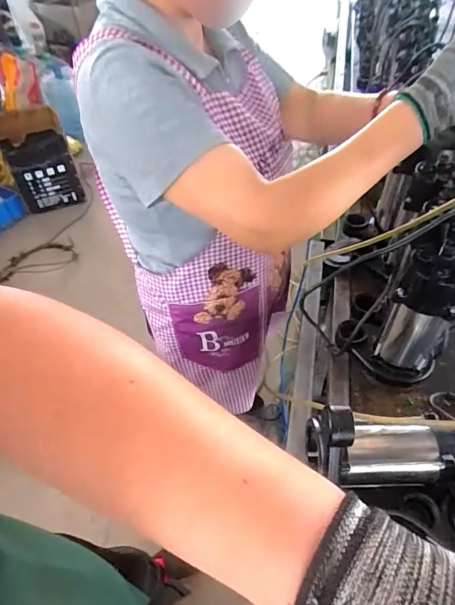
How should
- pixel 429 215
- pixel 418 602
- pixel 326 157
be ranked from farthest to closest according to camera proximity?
pixel 429 215 → pixel 326 157 → pixel 418 602

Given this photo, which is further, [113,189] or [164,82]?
[113,189]

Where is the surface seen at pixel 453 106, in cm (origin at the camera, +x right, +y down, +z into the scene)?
(24.2, -20.5, 44.2)

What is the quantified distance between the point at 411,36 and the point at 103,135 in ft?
3.508

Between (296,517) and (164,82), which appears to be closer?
(296,517)

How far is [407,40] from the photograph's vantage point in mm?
1205

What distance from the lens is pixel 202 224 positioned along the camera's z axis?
647 millimetres

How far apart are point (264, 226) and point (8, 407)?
36.3 cm

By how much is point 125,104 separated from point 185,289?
31.4cm

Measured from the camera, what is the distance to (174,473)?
158 millimetres

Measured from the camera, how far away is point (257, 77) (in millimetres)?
692

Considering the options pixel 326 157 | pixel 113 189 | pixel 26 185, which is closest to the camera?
pixel 326 157

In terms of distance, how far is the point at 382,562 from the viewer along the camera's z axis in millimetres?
118

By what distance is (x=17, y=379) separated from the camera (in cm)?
19.8

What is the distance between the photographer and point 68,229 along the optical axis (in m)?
2.560

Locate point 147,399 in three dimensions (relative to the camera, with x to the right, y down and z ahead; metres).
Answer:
(-0.037, 0.047, 0.184)

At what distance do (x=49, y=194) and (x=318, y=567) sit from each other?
266.5 cm

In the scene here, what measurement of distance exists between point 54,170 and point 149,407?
254.1 cm

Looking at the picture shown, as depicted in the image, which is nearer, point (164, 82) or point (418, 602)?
point (418, 602)

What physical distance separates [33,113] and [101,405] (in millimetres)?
2728

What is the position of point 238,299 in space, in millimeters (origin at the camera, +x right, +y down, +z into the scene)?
(22, -2, 761)

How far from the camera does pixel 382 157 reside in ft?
1.522

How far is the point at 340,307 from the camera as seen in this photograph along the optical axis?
2.819ft
